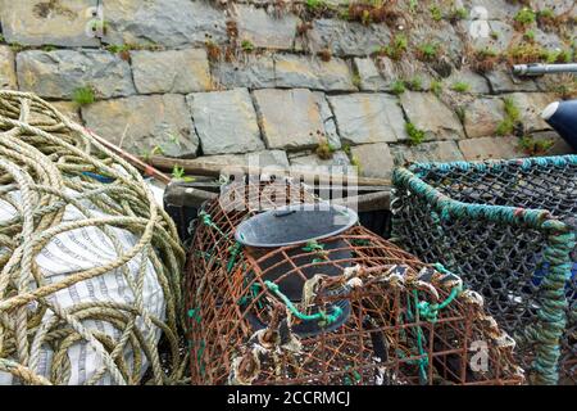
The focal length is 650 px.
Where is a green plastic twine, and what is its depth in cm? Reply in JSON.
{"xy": [301, 315], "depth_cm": 113.3}
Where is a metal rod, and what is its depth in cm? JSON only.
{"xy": [132, 159], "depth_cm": 199.0}
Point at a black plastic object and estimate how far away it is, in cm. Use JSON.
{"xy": [299, 235], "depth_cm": 140.4}
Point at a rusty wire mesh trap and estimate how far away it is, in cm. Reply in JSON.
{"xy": [330, 310], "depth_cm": 123.3}
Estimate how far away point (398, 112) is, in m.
2.898
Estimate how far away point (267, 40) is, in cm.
275.2
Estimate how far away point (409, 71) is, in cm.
301.4
